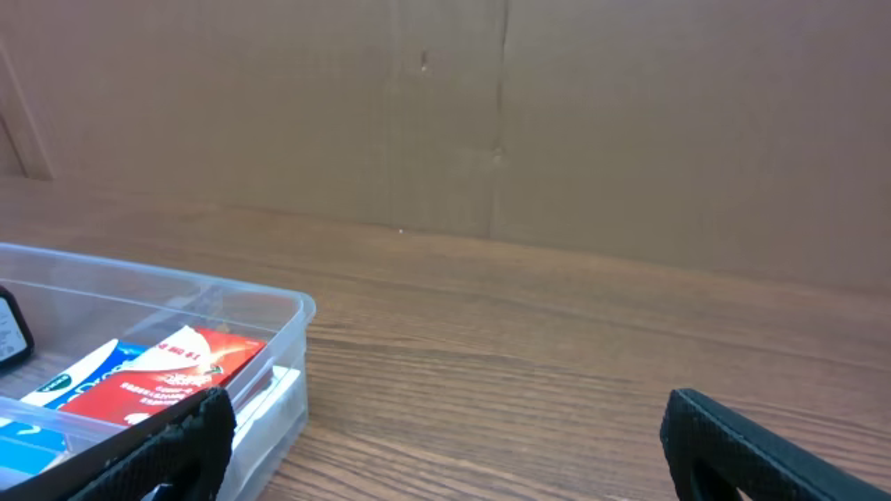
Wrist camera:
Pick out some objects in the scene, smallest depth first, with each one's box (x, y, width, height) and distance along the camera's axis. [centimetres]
- blue and white packet: [0, 340, 146, 148]; 26.2 cm
- red packet: [61, 326, 204, 100]; 27.5 cm
- clear plastic bin: [0, 244, 315, 257]; 37.5 cm

